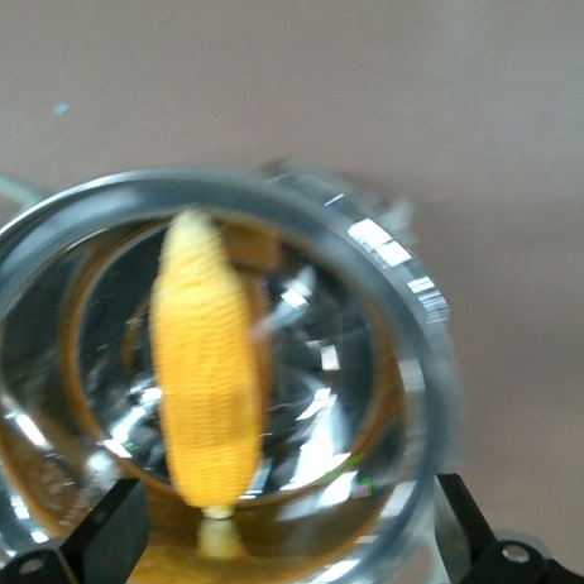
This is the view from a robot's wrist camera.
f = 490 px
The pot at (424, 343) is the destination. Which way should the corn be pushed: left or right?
right

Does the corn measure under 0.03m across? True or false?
false

